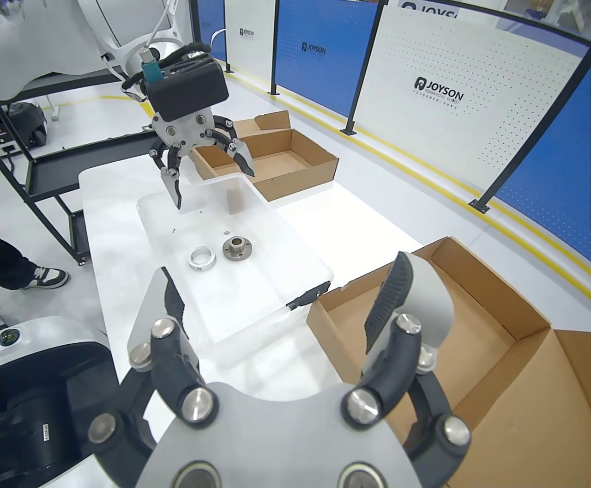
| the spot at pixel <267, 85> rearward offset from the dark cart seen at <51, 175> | 186 centimetres. |
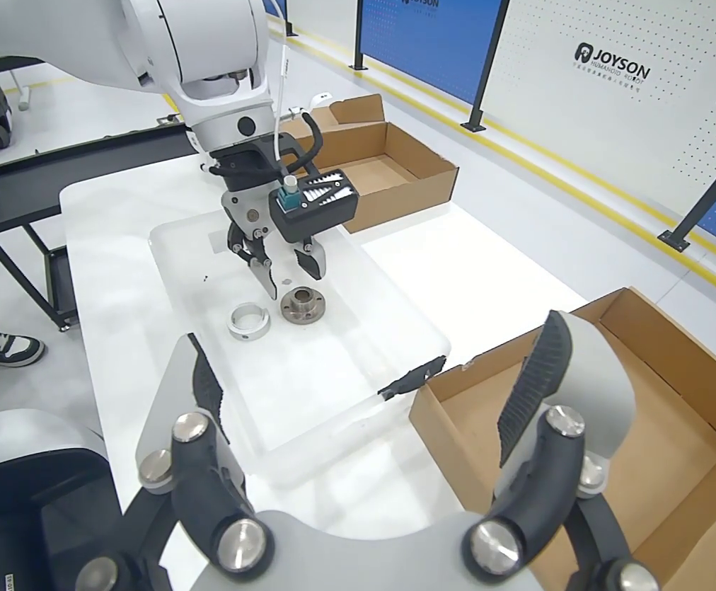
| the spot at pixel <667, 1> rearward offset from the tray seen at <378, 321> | 86 centimetres. |
